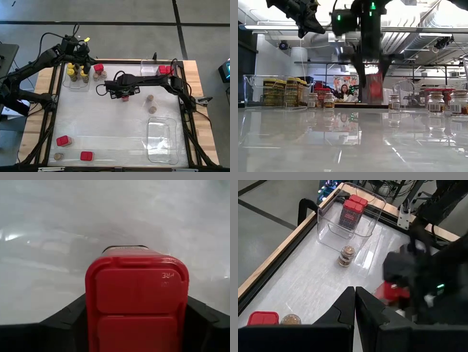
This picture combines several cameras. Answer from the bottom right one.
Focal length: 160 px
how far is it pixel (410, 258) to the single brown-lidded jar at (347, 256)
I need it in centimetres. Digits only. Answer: 21.1
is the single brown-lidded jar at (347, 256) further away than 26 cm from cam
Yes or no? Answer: Yes
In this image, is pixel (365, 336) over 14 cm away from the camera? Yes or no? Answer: No
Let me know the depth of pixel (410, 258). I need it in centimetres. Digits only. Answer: 27.0
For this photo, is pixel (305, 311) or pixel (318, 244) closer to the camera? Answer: pixel (305, 311)
